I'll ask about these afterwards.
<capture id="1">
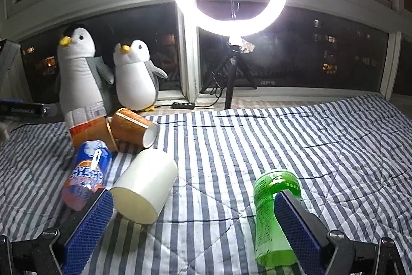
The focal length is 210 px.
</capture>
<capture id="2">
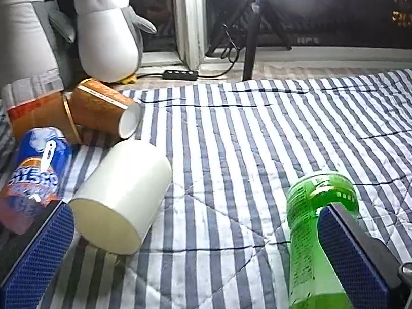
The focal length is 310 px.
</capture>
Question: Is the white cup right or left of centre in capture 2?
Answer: left

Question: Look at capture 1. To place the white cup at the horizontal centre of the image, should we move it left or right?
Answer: right

